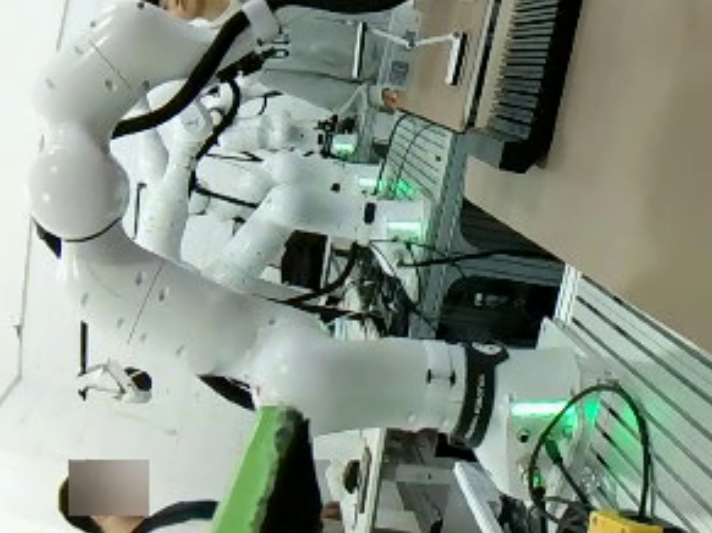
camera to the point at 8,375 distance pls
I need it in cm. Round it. 544 centimetres
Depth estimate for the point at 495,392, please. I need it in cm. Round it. 102 centimetres
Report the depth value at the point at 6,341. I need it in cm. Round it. 540 centimetres
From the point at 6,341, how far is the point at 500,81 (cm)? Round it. 508 centimetres
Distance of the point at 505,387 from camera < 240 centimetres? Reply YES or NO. YES
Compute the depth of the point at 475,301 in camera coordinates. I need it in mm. 2316 millimetres
